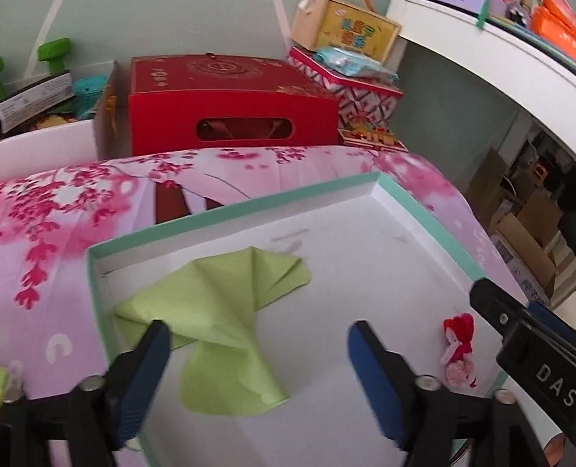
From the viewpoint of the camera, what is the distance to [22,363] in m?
0.118

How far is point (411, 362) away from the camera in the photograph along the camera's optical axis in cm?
19.1

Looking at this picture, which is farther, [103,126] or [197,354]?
[103,126]

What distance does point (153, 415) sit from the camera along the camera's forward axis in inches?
5.15

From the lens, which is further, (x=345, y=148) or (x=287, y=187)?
(x=345, y=148)

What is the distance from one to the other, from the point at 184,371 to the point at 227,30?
2.058ft

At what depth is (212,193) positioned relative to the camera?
0.269m

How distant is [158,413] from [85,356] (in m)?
0.061

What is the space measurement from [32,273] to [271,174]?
0.817 feet

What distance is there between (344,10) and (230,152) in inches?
16.65

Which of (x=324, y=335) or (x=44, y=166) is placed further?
(x=44, y=166)

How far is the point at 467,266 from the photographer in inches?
9.82

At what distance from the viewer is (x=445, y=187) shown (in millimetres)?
392

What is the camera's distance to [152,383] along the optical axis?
0.259ft

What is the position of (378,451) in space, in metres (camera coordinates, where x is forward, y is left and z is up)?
(0.142, -0.062, -0.135)

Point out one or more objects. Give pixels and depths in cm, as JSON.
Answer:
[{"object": "crumpled light-green cloth", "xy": [220, 316], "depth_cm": 14.1}]

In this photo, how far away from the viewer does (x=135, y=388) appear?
0.218ft

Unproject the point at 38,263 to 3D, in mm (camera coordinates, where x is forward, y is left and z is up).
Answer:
(170, 195, -22)
